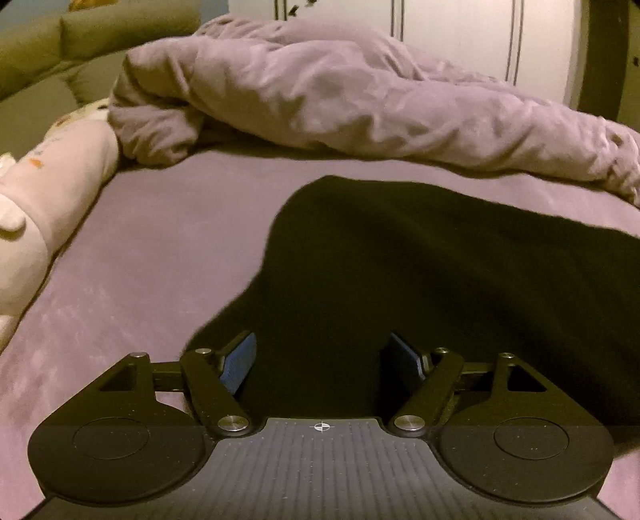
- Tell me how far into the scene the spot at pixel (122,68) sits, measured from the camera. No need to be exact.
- About 40 cm.
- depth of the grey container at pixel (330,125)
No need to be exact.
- Not in frame.
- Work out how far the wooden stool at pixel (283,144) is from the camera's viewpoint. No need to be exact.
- Not in frame.
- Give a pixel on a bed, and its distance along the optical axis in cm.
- (153,255), 29 cm
